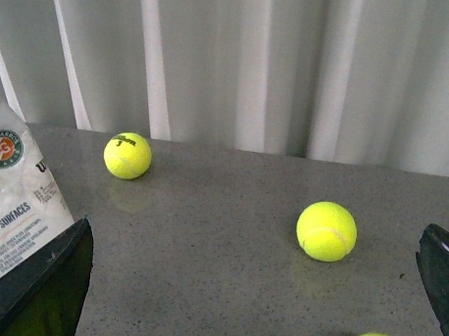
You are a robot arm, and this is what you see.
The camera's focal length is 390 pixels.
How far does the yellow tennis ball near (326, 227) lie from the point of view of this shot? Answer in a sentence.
The camera's distance to the yellow tennis ball near (326, 227) comes out to 43.0cm.
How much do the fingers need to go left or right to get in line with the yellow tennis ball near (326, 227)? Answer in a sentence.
Lining my fingers up with the yellow tennis ball near (326, 227) takes a sideways move of 11.2cm right.
